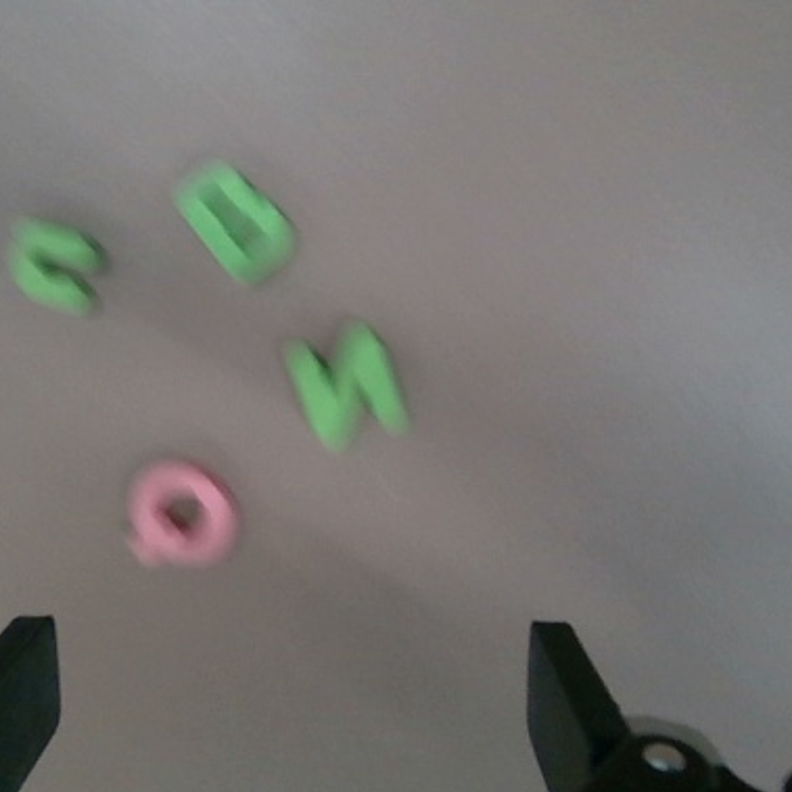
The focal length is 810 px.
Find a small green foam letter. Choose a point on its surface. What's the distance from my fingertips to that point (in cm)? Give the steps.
Where the fingertips would meet: pixel (292, 666), depth ≈ 16.4 cm
Small green foam letter: pixel (362, 381), depth ≈ 25.8 cm
Ahead = object depth - fingertip depth = 25.8 - 16.4 = 9.4 cm
Right of the fingertips ≈ 1.7 cm
Down from the fingertips ≈ -5.5 cm
Straight-line distance = √(ahead² + right² + down²) = √(9.4² + 1.7² + (-5.5)²) = 11.0 cm
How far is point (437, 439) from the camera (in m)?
0.27
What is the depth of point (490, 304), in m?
0.26
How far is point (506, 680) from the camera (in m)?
0.29
